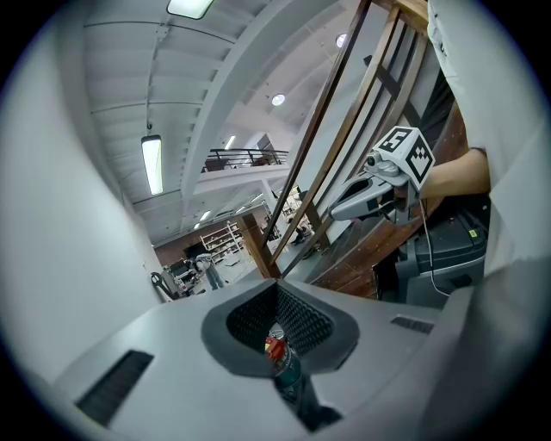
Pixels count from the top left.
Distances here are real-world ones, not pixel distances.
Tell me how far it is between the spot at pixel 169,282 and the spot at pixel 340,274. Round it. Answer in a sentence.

The distance separating the spot at pixel 169,282 and the spot at pixel 340,274 is roughly 310 cm.

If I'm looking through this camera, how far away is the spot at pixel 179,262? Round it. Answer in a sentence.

From the viewpoint of this photo, the spot at pixel 179,262 is 441 cm away.

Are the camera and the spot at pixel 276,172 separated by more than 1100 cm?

nope

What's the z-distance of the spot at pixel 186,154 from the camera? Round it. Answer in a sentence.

From the viewpoint of this photo, the spot at pixel 186,154 is 170 cm away.

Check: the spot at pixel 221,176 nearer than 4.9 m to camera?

yep

